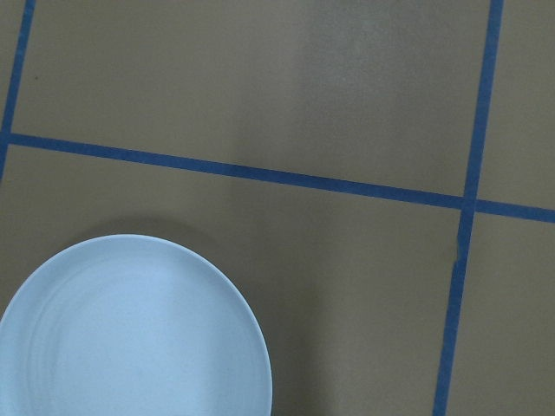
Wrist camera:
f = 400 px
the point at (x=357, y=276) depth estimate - 320 millimetres
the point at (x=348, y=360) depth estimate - 318 millimetres
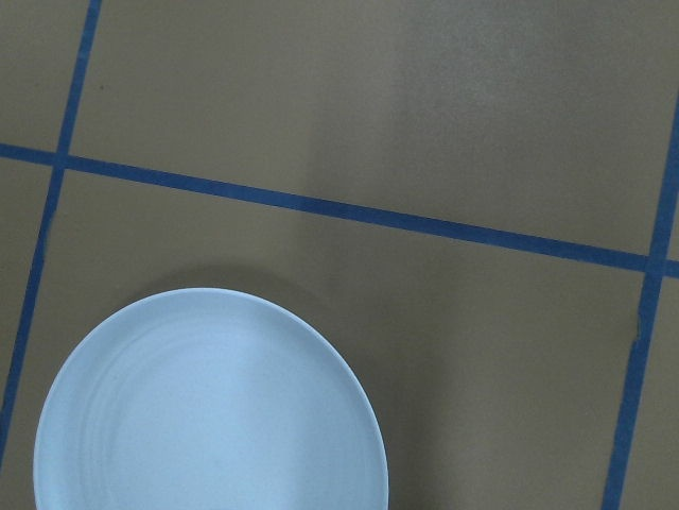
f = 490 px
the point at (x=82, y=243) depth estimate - 348 millimetres
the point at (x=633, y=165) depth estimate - 295 millimetres
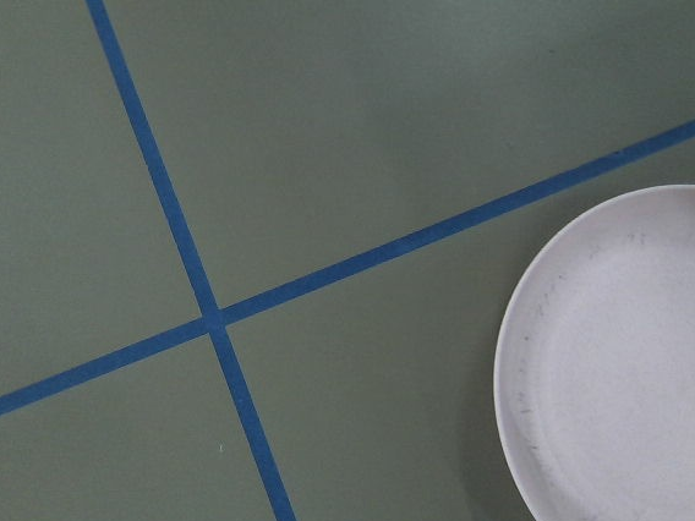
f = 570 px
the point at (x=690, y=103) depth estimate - 360 millimetres
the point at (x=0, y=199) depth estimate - 341 millimetres
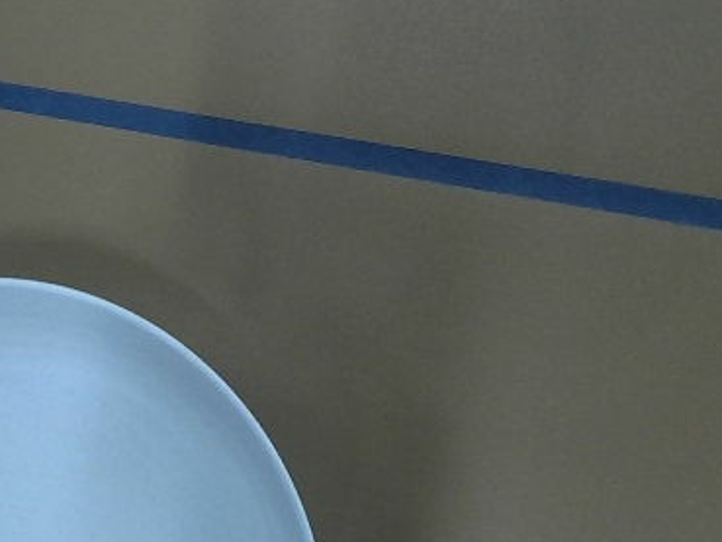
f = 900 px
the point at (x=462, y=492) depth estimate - 313 millimetres
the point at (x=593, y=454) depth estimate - 311 millimetres
